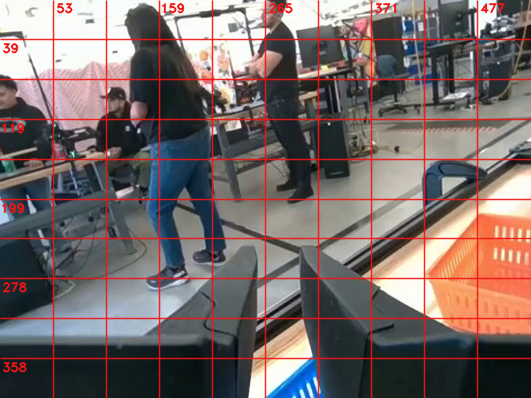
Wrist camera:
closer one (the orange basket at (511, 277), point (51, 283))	The orange basket at (511, 277).
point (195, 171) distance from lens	1.92 m.
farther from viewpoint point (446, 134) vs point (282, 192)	Point (446, 134).
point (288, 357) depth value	0.34 m.
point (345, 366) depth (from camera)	0.07 m.
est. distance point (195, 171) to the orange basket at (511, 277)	1.67 m.
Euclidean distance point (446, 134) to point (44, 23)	4.28 m.
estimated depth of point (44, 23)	3.29 m.
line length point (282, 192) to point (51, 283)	2.07 m.
